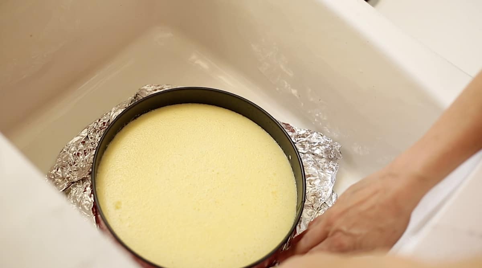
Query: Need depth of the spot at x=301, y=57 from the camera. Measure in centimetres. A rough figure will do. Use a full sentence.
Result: The spot at x=301, y=57 sits 70 cm from the camera.
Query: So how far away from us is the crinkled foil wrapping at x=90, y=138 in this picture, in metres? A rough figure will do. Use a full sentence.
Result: The z-distance from the camera to the crinkled foil wrapping at x=90, y=138 is 0.68 m.
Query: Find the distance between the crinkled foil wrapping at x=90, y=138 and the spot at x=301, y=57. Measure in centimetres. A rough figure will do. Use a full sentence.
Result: Going straight from the crinkled foil wrapping at x=90, y=138 to the spot at x=301, y=57 covers 26 cm.
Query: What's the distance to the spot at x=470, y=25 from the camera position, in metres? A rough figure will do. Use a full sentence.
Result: Looking through the camera, the spot at x=470, y=25 is about 0.77 m away.
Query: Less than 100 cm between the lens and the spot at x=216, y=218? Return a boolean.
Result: True
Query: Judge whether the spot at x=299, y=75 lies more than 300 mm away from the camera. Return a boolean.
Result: True
